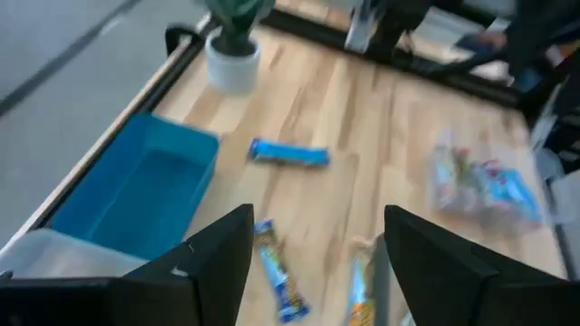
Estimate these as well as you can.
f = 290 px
In this picture, how far from the camera is the spot at pixel (152, 193)?
Answer:
41.6 centimeters
Range to the spot at pixel (37, 127)?
Answer:
137.6 centimeters
I'd like the distance from the camera to the spot at pixel (61, 242).
Answer:
30.1 centimeters
